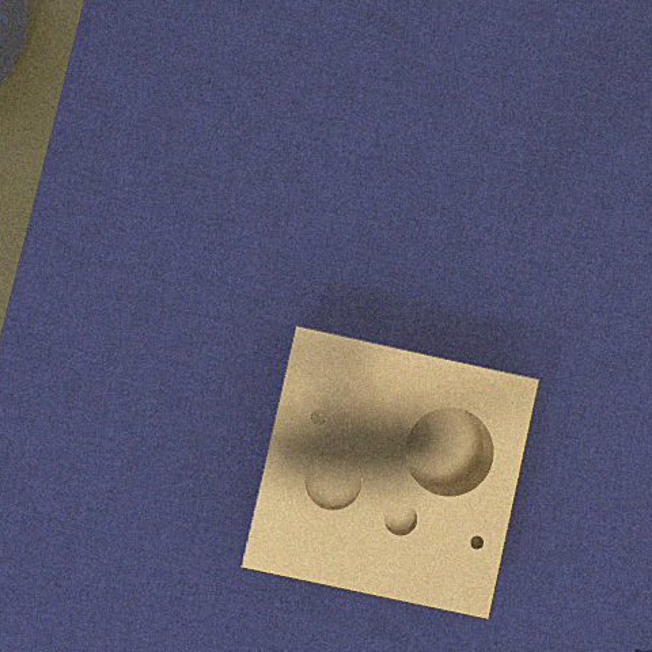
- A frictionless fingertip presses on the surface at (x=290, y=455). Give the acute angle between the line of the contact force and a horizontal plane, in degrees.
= 90
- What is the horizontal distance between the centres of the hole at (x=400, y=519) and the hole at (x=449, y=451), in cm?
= 3.0
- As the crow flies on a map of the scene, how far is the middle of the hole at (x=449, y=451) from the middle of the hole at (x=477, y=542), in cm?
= 3.5
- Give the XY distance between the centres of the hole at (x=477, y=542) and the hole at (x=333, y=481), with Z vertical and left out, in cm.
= 5.7
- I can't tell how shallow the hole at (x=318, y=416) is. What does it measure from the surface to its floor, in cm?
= 0.4
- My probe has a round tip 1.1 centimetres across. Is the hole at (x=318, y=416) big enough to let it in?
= no
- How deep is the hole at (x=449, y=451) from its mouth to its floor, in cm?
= 2.0
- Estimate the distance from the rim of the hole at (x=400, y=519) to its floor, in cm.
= 0.8
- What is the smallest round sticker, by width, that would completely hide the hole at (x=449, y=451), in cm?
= 3.3
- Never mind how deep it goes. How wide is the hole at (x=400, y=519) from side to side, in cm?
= 1.2
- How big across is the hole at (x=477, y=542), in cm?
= 0.5
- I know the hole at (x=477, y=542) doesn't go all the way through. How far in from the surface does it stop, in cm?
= 0.7
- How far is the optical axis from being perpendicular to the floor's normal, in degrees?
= 88
